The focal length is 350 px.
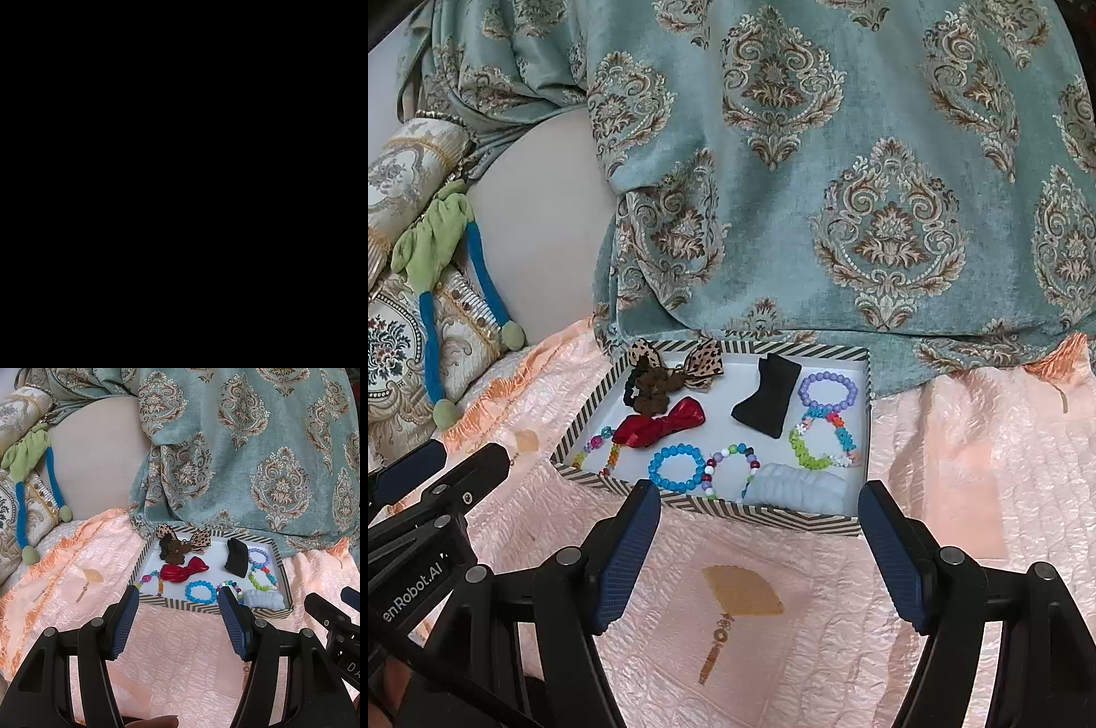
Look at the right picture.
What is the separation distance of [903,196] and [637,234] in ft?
1.219

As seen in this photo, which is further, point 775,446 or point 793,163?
point 793,163

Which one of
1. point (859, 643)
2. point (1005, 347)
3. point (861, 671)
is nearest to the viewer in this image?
point (861, 671)

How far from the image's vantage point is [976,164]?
0.291 metres

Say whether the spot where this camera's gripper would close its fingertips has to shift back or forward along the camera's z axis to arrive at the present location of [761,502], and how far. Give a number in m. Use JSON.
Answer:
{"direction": "forward", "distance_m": 0.135}

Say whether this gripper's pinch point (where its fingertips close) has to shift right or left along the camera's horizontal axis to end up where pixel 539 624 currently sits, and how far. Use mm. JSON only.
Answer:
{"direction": "left", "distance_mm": 51}

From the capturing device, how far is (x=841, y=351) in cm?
40.5

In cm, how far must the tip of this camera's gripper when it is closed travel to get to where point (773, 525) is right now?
16.9

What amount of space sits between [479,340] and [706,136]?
0.663 metres

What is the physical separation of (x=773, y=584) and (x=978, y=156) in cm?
51.1

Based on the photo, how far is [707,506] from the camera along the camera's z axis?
10.91 inches

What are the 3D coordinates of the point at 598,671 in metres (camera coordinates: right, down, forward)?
(-0.026, 0.055, 0.041)

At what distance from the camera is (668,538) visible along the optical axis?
0.279 meters

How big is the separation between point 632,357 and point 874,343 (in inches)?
12.91

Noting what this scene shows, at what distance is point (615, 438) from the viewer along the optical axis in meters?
0.373

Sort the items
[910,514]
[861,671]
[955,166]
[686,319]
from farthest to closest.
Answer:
[686,319]
[955,166]
[910,514]
[861,671]

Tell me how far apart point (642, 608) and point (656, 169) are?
0.526 m

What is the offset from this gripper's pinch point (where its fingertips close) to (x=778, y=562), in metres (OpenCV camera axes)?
(0.027, 0.110, 0.120)

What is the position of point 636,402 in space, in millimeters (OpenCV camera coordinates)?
(-120, 47, 419)

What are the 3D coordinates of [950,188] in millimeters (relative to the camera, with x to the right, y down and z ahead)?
(270, -234, 336)

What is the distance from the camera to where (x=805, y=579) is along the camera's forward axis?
226mm

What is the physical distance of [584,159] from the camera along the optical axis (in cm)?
51.0

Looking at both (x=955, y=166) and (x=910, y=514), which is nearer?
(x=910, y=514)

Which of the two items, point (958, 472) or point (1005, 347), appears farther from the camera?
point (1005, 347)

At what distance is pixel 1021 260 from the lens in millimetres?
316

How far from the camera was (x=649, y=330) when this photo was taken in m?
0.548

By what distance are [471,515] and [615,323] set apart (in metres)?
0.374
